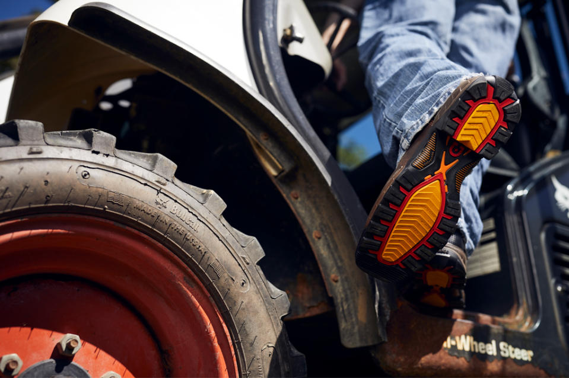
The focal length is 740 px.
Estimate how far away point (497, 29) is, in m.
1.271
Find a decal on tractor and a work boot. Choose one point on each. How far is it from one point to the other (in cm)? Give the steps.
Decal on tractor: at (485, 349), depth ≈ 115.9 cm
Work boot: at (435, 179), depth ≈ 95.7 cm
Gap across the image ≈ 29.1 cm
Depth gap = 115.9 − 95.7 = 20.2 cm
Straight-line distance = √(gap across the image² + depth gap²) = √(29.1² + 20.2²) = 35.4 cm
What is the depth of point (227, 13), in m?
1.078
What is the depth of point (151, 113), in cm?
123.3
